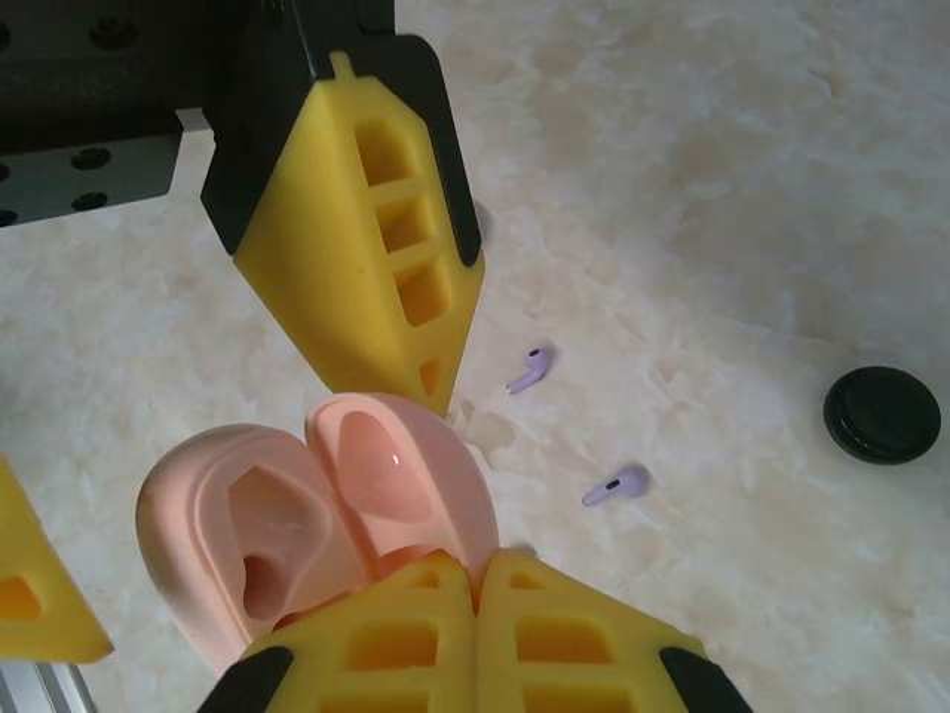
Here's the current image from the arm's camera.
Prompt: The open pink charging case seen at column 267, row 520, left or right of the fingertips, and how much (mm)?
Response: Something like 31 millimeters left.

